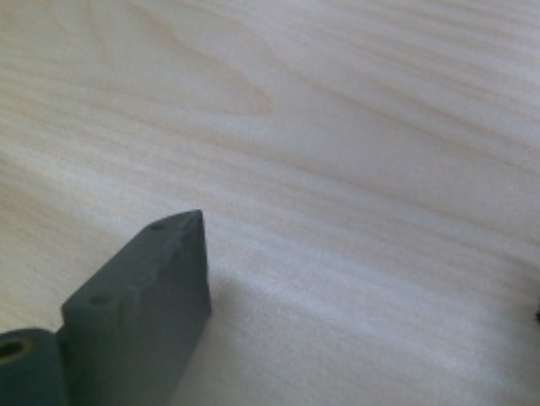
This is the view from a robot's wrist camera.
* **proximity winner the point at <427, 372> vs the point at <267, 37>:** the point at <427, 372>
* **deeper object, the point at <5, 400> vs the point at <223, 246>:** the point at <223, 246>
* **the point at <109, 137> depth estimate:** 5 inches
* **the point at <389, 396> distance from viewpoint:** 4 inches
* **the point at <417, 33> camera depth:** 6 inches
